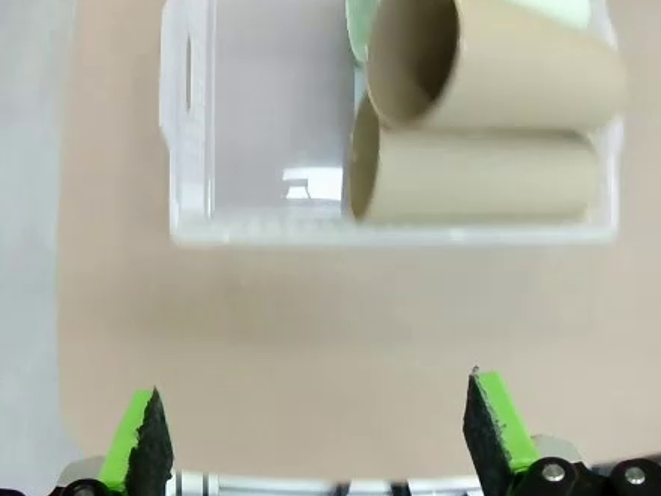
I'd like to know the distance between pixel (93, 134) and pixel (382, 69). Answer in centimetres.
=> Roughly 21.4cm in a straight line.
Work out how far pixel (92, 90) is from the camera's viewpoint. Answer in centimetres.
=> 36.0cm from the camera.
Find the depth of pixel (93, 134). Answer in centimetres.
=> 36.4cm, roughly.
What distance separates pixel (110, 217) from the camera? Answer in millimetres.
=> Looks like 371mm.
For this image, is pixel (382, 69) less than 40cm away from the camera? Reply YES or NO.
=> YES
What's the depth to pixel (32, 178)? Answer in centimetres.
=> Somewhere near 116.6cm.
